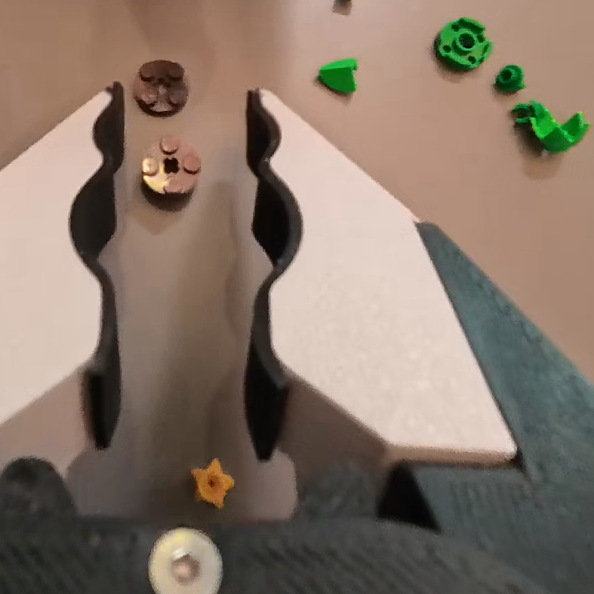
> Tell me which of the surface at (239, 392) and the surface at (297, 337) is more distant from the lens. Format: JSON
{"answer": "surface at (239, 392)"}
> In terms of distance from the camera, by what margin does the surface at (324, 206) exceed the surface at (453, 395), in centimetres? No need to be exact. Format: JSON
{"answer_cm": 2}
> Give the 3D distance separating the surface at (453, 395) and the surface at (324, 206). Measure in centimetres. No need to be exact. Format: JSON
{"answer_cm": 3}
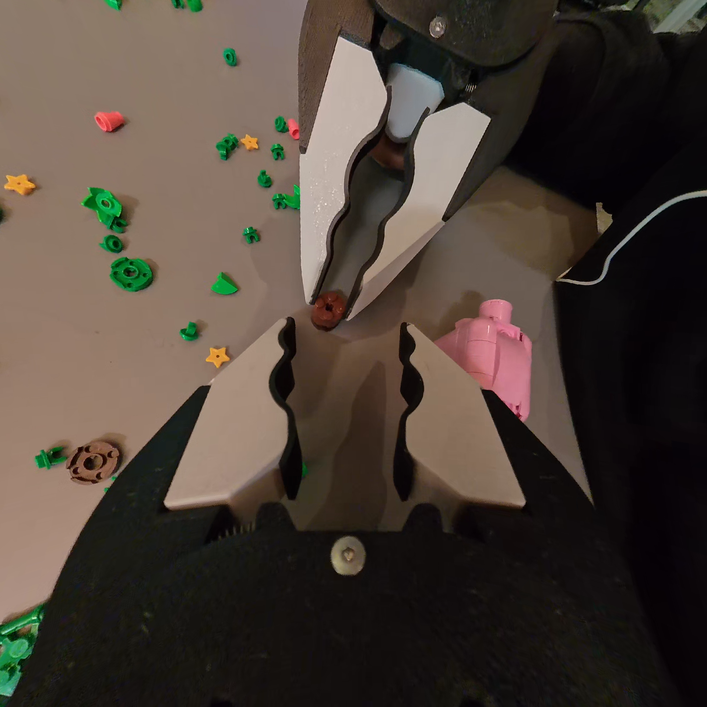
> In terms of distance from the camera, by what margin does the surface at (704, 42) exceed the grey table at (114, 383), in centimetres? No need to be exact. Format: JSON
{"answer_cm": 7}
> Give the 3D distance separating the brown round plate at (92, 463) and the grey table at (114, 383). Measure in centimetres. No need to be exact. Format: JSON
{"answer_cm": 3}
